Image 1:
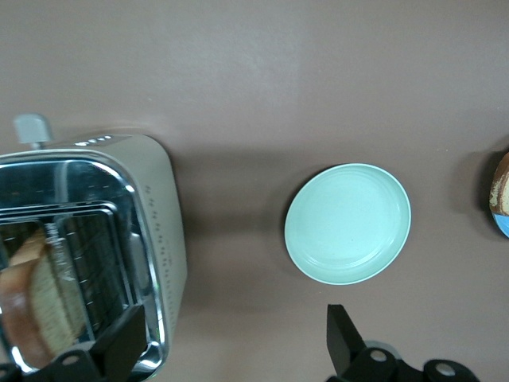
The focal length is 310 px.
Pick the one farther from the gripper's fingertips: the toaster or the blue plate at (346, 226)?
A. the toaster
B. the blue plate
B
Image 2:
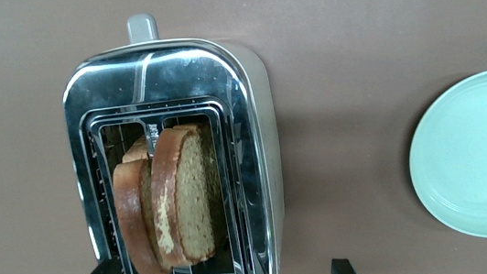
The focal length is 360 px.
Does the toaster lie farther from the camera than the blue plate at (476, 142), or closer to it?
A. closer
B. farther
A
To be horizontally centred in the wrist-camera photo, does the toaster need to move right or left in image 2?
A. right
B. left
A
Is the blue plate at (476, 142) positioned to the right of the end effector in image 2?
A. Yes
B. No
A
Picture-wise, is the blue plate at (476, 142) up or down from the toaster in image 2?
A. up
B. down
B
